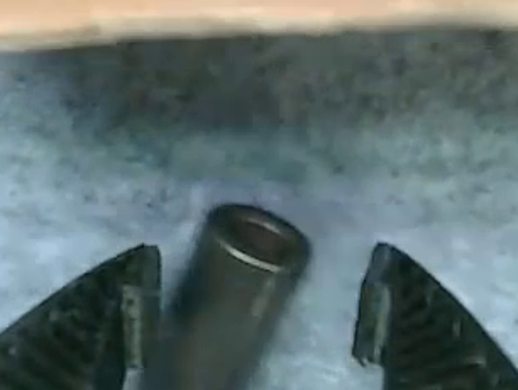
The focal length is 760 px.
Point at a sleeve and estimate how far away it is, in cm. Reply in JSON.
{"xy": [224, 311], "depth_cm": 11.5}
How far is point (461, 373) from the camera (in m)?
0.095
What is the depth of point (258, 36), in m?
0.115
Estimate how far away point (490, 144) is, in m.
0.118
